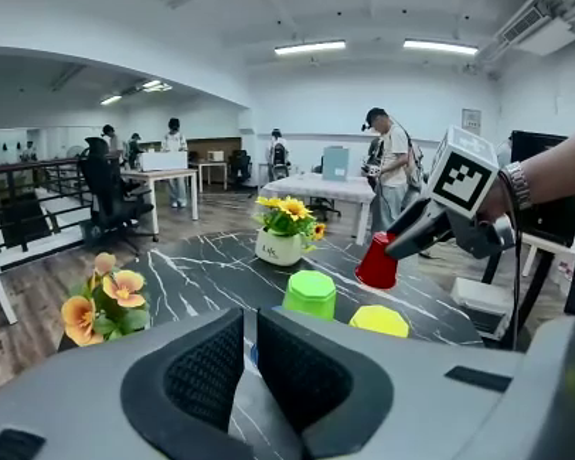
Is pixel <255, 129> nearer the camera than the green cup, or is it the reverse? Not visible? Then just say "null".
The green cup

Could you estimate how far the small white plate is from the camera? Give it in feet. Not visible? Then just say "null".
null

